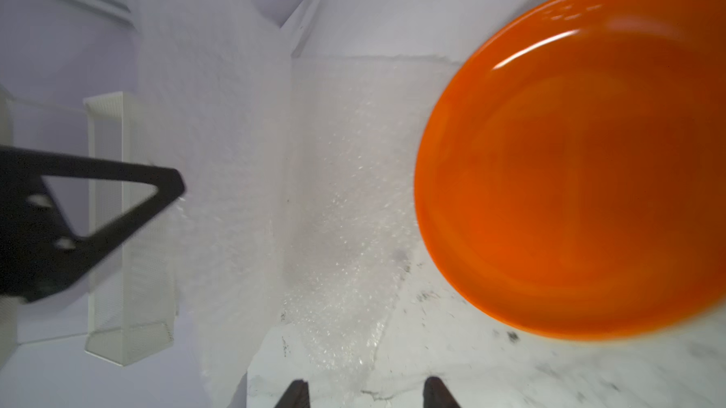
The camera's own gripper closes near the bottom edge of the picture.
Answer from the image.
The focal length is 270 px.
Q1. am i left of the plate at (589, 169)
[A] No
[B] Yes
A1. B

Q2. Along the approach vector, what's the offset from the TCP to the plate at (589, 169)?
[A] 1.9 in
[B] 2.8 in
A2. B

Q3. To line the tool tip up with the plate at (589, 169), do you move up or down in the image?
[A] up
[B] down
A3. A

